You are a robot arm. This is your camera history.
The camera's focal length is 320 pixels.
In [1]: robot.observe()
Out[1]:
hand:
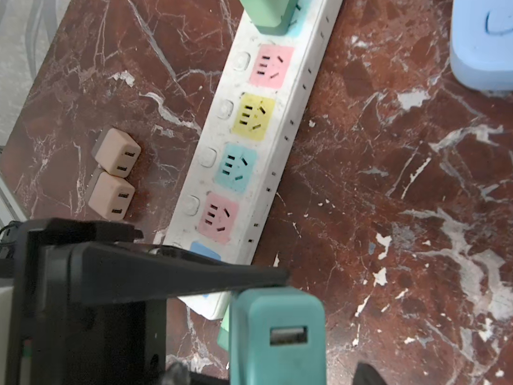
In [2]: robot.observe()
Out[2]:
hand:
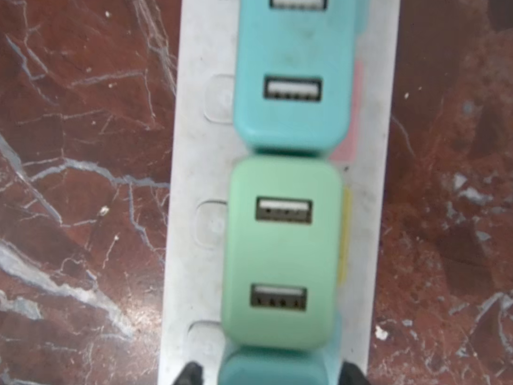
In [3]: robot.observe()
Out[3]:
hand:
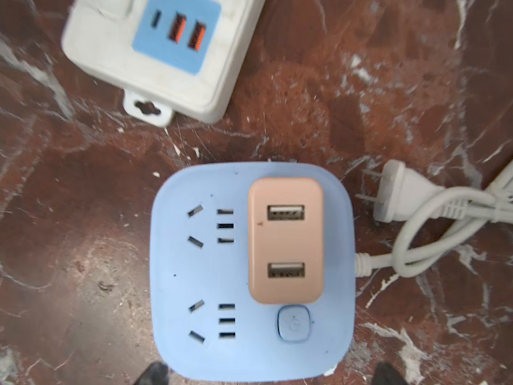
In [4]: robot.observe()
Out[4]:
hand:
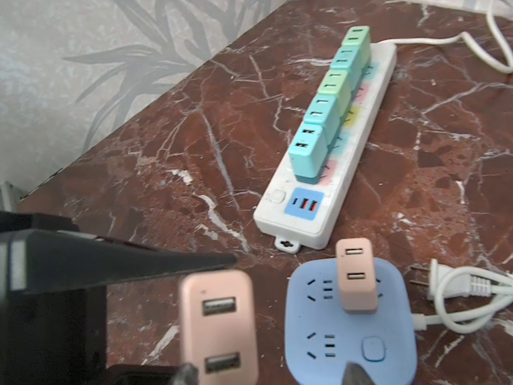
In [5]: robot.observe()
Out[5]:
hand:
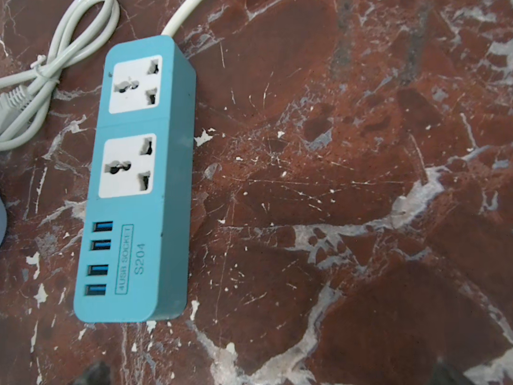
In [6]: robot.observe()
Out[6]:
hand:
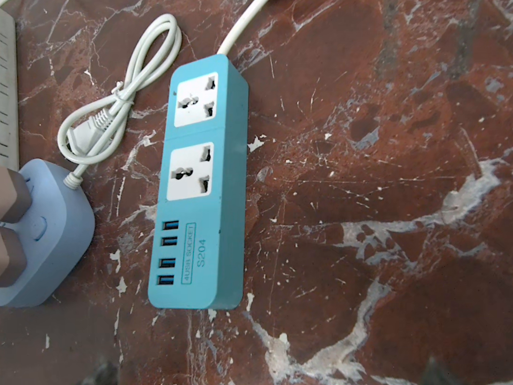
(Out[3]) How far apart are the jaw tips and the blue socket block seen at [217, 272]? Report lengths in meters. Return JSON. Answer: {"answer_m": 0.063}
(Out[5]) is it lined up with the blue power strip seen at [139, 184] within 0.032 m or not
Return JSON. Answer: {"answer": false}
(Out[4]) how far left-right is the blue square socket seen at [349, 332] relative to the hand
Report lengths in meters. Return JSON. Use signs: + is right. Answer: {"right_m": 0.067}
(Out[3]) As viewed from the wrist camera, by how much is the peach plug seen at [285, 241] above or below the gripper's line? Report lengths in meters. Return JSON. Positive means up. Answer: {"up_m": 0.027}
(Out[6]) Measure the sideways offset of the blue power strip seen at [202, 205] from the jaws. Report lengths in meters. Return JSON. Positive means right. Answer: {"right_m": -0.036}
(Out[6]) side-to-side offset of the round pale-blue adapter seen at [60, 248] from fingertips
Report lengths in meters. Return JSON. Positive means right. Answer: {"right_m": -0.156}
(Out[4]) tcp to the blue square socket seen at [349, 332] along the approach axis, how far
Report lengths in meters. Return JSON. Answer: {"answer_m": 0.115}
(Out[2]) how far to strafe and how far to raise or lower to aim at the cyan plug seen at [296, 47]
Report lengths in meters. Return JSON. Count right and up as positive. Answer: {"right_m": 0.008, "up_m": 0.083}
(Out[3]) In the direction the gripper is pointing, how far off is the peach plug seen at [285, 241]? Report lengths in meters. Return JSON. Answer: {"answer_m": 0.027}
